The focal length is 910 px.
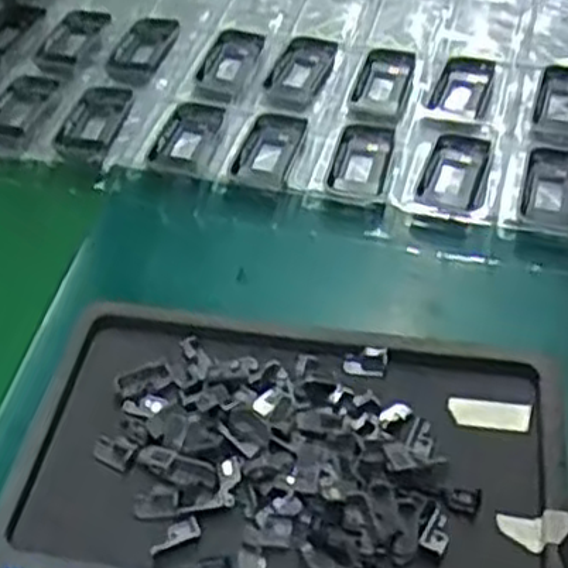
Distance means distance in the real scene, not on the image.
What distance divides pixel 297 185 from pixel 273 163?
2.4cm

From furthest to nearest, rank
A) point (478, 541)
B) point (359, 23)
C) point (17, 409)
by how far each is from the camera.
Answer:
point (359, 23)
point (17, 409)
point (478, 541)

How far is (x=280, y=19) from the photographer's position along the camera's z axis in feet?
2.24

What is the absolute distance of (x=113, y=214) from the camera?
0.56 meters

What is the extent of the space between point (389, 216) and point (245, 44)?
20.3 centimetres

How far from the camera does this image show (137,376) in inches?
17.74

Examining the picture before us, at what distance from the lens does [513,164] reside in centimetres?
58.3

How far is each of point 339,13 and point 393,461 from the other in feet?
1.33

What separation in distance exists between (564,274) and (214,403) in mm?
221

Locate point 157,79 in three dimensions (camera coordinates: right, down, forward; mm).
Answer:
(-89, -143, 638)

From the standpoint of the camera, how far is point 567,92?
63.8 centimetres

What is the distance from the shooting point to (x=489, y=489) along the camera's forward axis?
41.6cm

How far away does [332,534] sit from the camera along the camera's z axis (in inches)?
15.26

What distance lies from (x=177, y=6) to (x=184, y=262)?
258 millimetres

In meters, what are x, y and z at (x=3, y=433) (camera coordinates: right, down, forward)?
(-0.135, 0.072, 0.437)

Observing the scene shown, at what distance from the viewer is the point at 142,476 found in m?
0.42

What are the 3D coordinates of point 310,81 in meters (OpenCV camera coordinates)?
(0.018, -0.141, 0.637)

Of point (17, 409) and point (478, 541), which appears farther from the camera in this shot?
point (17, 409)

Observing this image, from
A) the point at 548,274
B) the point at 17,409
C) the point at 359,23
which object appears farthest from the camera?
the point at 359,23

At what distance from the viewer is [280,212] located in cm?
55.6

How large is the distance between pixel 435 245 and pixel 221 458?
20.0 centimetres

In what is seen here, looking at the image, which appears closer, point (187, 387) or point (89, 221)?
point (187, 387)

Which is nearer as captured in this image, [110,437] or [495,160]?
[110,437]
